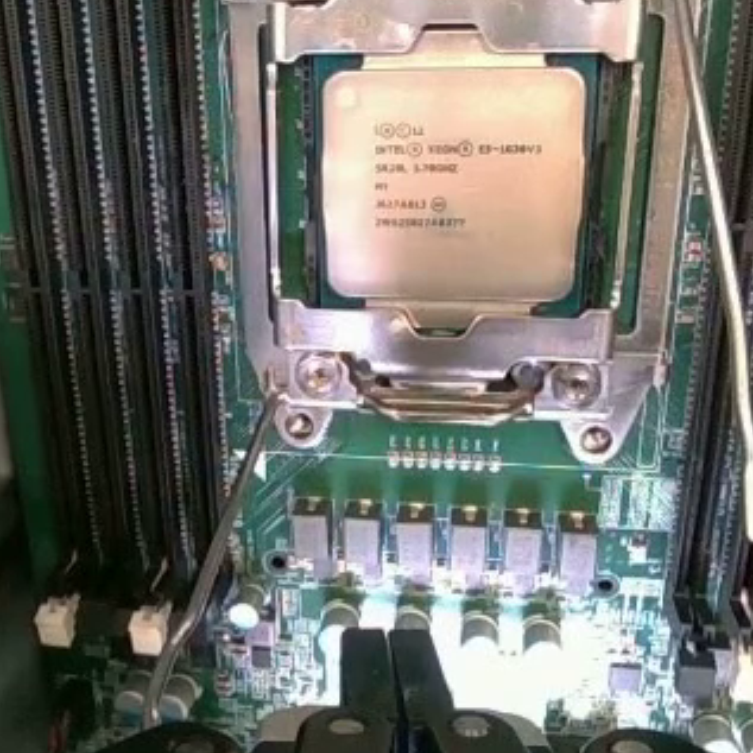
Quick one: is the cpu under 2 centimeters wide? no
